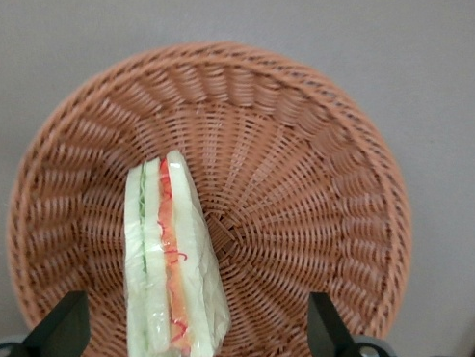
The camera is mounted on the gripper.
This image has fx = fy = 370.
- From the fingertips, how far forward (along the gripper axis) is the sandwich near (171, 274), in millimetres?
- roughly 67 mm
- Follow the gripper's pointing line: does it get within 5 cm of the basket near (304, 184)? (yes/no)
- no
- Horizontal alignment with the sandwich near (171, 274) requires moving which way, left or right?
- left
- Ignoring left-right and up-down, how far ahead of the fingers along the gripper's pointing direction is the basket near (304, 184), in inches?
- roughly 5.9 in
